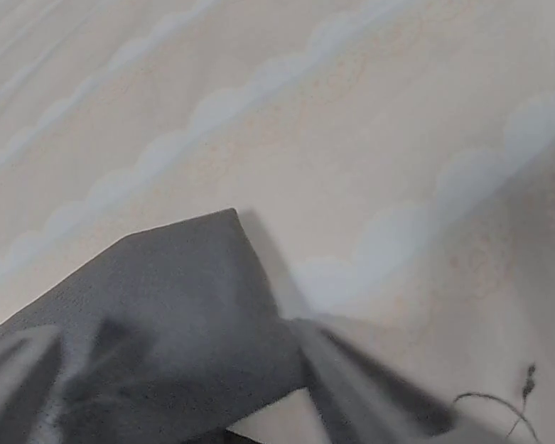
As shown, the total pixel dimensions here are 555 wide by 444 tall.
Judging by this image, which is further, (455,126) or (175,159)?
(175,159)

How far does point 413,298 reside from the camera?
0.337ft

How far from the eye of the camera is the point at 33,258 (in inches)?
5.59

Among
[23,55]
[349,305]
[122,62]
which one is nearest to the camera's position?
[349,305]

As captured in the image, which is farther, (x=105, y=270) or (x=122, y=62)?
(x=122, y=62)

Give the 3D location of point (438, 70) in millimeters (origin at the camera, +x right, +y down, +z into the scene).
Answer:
(58, -49, 122)

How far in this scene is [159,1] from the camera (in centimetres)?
18.5

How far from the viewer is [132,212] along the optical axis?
0.136 meters

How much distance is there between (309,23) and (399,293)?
111mm

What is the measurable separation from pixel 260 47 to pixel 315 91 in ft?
0.121

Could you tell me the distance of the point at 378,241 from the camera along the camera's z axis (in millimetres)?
110

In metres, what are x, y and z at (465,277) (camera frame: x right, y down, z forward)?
(0.051, 0.016, 0.100)

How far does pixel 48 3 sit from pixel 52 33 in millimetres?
67

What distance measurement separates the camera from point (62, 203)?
5.84 inches

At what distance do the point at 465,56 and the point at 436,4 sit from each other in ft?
0.093

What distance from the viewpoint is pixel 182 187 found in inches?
5.28

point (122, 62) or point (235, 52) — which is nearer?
point (235, 52)

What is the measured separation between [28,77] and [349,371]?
10.09 inches

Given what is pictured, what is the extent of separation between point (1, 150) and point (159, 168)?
0.129m

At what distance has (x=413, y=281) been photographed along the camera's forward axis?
104 millimetres

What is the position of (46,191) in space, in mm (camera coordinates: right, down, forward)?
(-110, -11, 154)

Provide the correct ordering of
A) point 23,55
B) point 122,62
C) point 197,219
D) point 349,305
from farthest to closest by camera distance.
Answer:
point 23,55 → point 122,62 → point 197,219 → point 349,305

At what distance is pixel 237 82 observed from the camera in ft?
0.473
